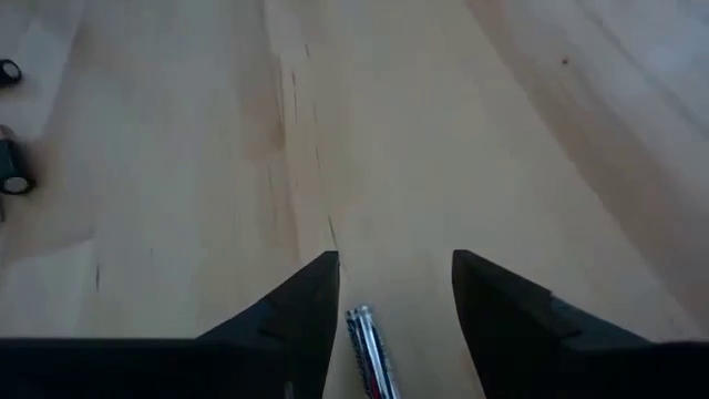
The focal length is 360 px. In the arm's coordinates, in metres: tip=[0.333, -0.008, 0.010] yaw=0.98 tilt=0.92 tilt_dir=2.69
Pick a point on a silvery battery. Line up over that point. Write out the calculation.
Silvery battery: at (374, 366)
Going straight down, the gripper lands at: (399, 286)
Offset right in the image ~ -0.009 m
Offset up in the image ~ -0.026 m
Image right, in the arm's axes = (cos(yaw), sin(yaw)) = (cos(0.98), sin(0.98)) = (0.557, 0.830)
Image up, in the arm's axes = (-sin(yaw), cos(yaw)) = (-0.830, 0.557)
Move = offset right * image right + offset up * image up = -0.009 * (0.557, 0.830) + (-0.026) * (-0.830, 0.557) = (0.017, -0.022) m
Target = tip + move = (0.333, -0.008) + (0.017, -0.022) = (0.350, -0.030) m
Distance to move = sqrt(0.017**2 + (-0.022)**2) = 0.028 m
Lined up before the move (within 0.02 m)? 0.028 >= 0.02, so no
